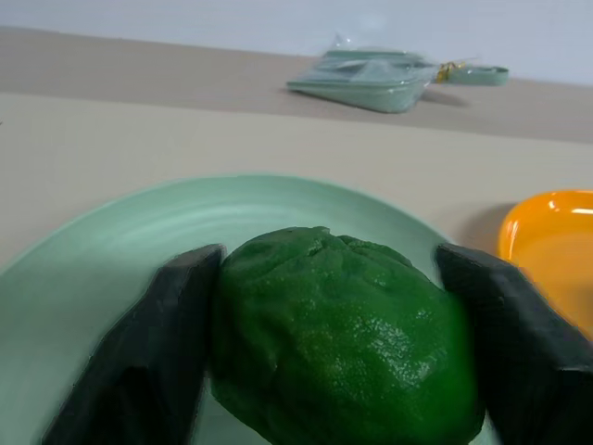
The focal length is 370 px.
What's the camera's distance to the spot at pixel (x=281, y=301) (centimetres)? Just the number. 7.1
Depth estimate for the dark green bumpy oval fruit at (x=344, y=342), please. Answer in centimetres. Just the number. 6.3
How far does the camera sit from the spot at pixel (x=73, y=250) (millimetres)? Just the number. 159
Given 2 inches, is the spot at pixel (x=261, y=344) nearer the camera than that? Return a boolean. false
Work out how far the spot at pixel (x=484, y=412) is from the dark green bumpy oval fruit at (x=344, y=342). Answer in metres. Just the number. 0.034
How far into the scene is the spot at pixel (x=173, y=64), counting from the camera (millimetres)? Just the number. 423
